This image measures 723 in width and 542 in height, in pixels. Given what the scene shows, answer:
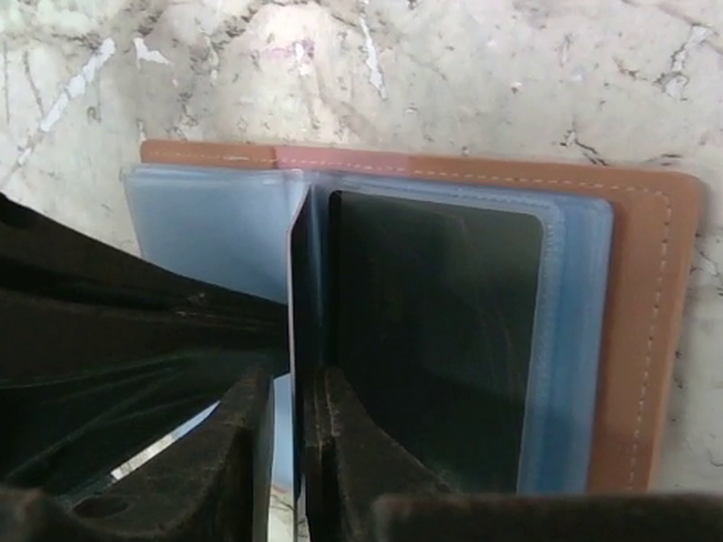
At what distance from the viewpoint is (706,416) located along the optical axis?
0.409 feet

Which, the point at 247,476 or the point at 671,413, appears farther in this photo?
the point at 671,413

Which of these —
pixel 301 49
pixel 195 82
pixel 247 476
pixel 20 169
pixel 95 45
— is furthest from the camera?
pixel 20 169

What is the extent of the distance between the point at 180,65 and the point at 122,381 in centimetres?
10.0

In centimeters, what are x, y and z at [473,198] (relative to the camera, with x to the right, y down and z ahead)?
(2.3, -1.5, 14.1)

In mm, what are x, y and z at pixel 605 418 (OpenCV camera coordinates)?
(48, 29, 134)

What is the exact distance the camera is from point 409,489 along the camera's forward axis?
0.079 metres

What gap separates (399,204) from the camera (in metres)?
0.156

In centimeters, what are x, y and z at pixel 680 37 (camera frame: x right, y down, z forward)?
(5.4, -3.9, 11.6)

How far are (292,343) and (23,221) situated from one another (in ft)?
0.210

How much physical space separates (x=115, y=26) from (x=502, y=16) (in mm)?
136

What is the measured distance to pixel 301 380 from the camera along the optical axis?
6.35 inches

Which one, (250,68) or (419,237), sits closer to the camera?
(419,237)

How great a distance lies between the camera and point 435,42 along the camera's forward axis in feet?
0.474

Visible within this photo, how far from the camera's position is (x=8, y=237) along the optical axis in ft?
0.407

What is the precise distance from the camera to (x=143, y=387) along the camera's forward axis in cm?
15.1

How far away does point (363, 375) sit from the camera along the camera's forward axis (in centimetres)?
17.2

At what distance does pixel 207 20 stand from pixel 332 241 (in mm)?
74

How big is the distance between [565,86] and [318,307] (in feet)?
0.254

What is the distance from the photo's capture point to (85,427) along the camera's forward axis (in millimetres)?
145

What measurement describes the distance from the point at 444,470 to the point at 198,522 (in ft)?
0.351

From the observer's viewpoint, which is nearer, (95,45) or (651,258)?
(651,258)

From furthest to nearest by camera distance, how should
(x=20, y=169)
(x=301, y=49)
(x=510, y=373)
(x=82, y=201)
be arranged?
(x=20, y=169) > (x=82, y=201) > (x=301, y=49) > (x=510, y=373)
